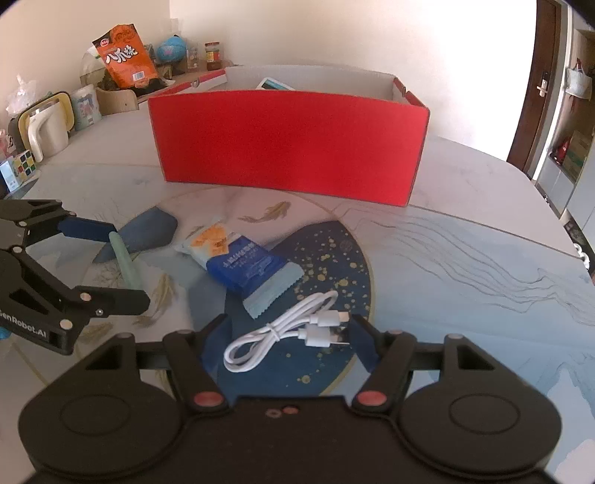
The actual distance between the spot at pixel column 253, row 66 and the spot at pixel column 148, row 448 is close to 472 millimetres.
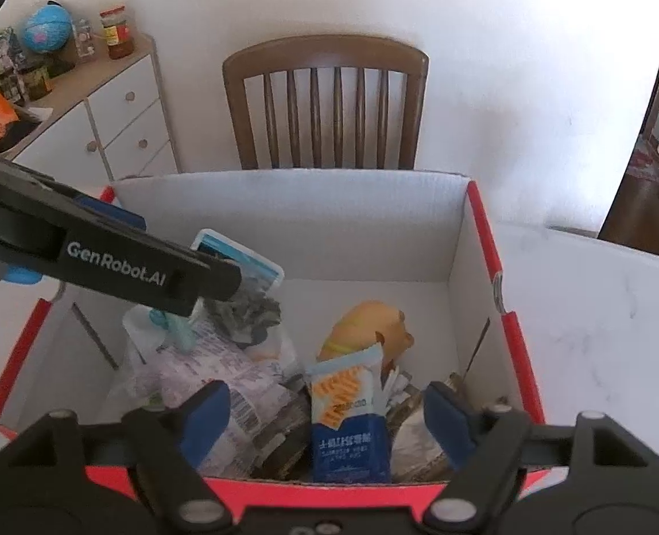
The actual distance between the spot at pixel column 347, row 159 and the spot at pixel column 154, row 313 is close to 869 millimetres.
